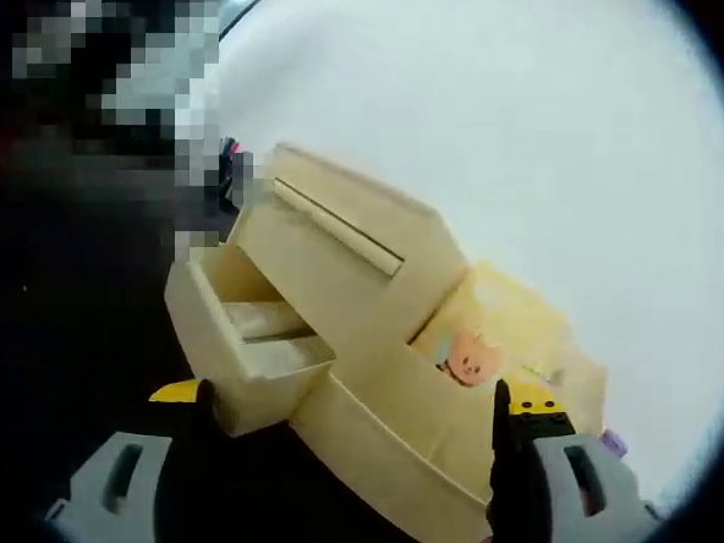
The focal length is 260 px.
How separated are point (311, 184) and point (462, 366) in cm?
17.3

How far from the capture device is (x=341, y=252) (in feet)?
0.429

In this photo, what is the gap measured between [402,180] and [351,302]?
28.0 centimetres

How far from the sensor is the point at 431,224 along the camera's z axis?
11.0 centimetres

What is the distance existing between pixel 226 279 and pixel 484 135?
0.362 m

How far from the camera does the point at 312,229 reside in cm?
14.3

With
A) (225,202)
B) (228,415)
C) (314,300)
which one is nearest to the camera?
(228,415)

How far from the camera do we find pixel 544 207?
0.253 m

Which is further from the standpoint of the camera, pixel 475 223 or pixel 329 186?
pixel 475 223

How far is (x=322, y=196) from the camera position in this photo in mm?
141

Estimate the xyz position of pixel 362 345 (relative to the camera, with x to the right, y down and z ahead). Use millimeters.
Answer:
(0, 38, 128)

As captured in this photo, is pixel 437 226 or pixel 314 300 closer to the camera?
pixel 437 226

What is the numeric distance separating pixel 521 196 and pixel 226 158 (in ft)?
1.775

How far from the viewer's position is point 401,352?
0.175 meters

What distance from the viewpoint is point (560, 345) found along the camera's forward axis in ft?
0.544

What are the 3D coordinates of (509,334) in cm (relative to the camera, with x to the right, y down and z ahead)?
(12.0, 5.2, 18.2)

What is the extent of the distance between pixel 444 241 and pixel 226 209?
497 millimetres

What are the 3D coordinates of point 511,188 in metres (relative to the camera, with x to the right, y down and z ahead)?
(0.191, -0.103, 0.277)

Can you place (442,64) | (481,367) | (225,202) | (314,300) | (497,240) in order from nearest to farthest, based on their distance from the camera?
1. (314,300)
2. (481,367)
3. (497,240)
4. (442,64)
5. (225,202)

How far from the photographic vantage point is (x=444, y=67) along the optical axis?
337 mm

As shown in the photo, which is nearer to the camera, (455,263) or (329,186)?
(329,186)

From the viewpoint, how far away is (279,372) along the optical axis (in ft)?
0.330

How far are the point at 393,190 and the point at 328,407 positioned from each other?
0.117 metres
